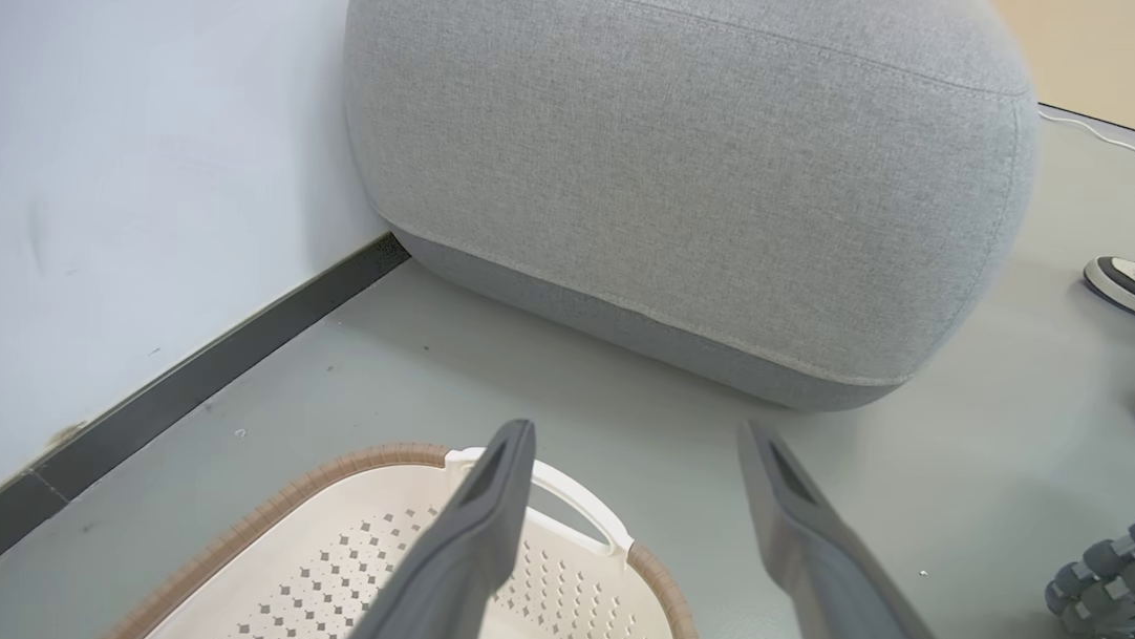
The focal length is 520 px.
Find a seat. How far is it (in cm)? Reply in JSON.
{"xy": [689, 177], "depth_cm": 34.8}
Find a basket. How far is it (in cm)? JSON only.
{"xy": [292, 599], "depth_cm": 26.8}
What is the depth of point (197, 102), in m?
0.377
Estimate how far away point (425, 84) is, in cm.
39.0
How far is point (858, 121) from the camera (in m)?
0.300
